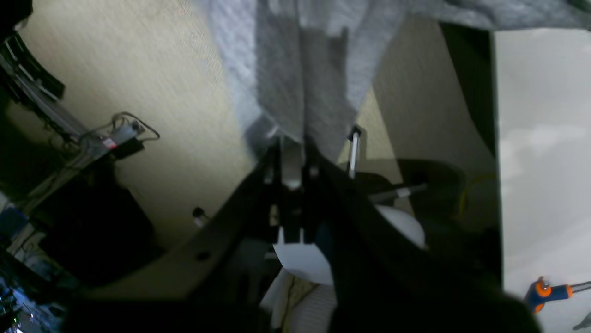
> What's the range from the camera to the point at (576, 121)?
(A) 20.3 cm
(B) 40.1 cm
(A) 20.3 cm
> does the camera sit more than 9.5 cm from the point at (569, 122)
(A) Yes
(B) No
(A) Yes
> Estimate the camera's range to the point at (581, 297).
(A) 36.8 cm
(B) 21.9 cm
(C) 61.6 cm
(A) 36.8 cm
